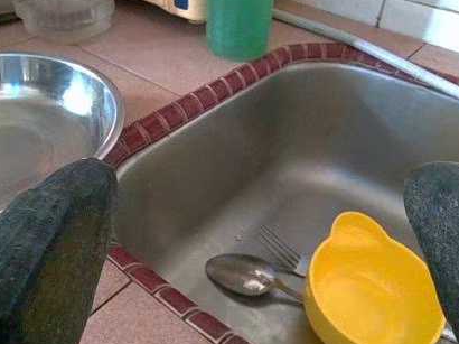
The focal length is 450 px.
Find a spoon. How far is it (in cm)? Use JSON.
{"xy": [242, 275], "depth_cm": 41.4}
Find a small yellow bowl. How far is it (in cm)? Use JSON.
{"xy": [372, 301], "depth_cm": 39.0}
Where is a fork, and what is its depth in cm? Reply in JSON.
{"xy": [281, 249], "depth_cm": 44.9}
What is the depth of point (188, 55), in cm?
42.6
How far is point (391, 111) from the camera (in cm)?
44.1
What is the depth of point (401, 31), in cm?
50.0
